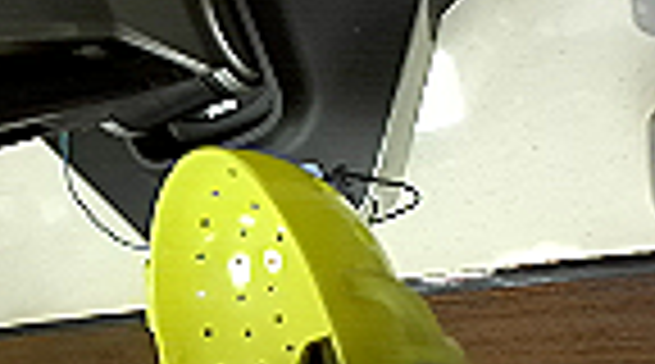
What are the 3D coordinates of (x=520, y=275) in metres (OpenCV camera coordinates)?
(0.358, 0.173, 0.777)

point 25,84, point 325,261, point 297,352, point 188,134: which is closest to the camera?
point 325,261

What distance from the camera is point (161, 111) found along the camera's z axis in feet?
1.365

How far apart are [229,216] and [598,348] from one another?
84.2 cm

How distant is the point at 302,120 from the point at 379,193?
126mm

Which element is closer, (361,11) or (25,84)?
(25,84)

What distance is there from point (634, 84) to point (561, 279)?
349 mm

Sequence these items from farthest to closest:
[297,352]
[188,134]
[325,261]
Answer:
[188,134]
[297,352]
[325,261]

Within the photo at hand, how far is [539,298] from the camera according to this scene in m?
0.781

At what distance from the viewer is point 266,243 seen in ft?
0.677

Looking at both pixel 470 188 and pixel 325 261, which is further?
pixel 470 188

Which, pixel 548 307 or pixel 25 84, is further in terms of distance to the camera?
pixel 548 307

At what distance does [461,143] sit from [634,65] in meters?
0.268

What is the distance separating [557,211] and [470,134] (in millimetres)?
200

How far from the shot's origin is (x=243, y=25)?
0.398m

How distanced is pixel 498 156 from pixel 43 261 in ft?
4.040

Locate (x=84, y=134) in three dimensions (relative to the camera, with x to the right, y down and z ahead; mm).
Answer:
(-338, -67, 559)

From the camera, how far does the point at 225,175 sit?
0.191 m

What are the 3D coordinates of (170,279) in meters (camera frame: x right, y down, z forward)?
(-0.080, 0.050, 0.208)

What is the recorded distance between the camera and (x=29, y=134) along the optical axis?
0.256m

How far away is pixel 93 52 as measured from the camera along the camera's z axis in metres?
0.306

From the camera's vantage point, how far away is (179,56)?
1.116ft

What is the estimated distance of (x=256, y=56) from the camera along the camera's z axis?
0.404 metres
